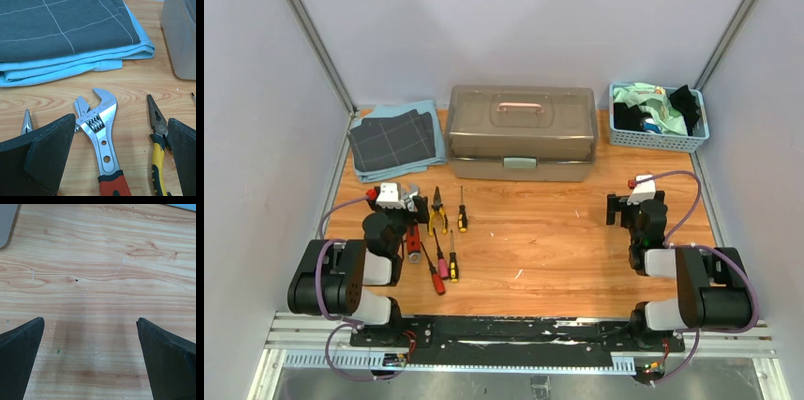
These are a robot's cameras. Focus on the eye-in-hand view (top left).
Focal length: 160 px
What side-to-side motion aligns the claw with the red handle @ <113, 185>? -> 8 millimeters to the left, approximately.
